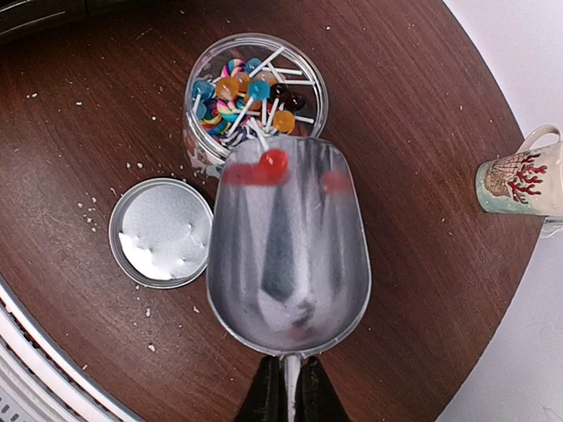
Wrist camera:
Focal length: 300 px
fingertips to the jar: 13.1 cm
fingertip plane to the patterned mug: 21.3 cm
L/R offset from the gripper to the lid: left 10.2 cm
measured fingertip distance to the metal scoop: 3.2 cm
lateral move to align with the patterned mug: right 28.8 cm
fingers to the lid forward along the gripper's pointing direction: 14.0 cm
